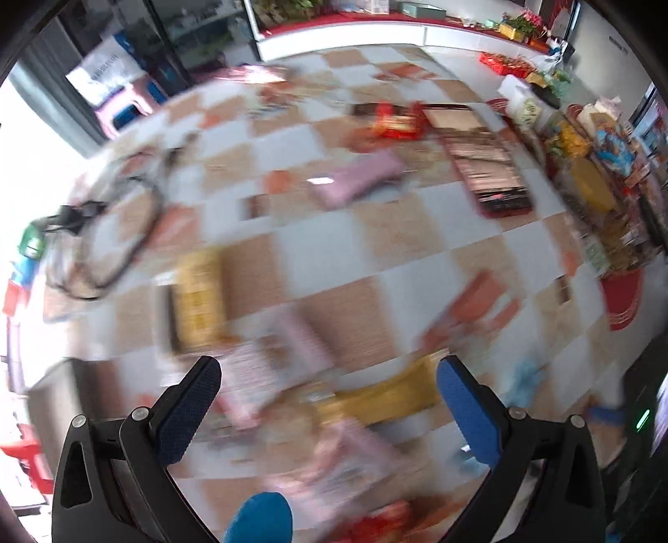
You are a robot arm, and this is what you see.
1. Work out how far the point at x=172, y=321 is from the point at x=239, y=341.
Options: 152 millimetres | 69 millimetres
69 millimetres
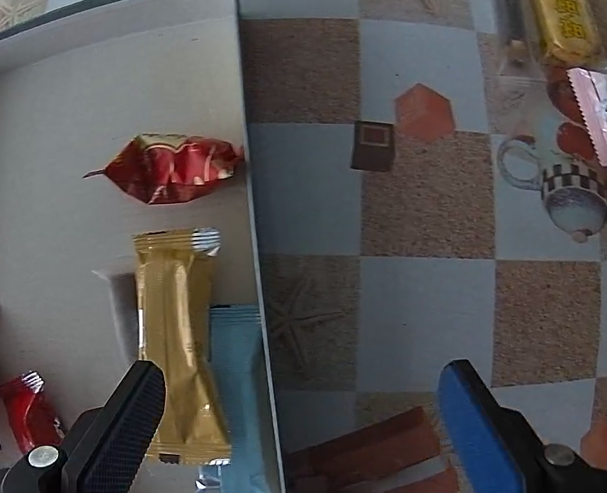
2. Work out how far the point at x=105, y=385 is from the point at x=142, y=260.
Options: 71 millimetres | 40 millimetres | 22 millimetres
71 millimetres
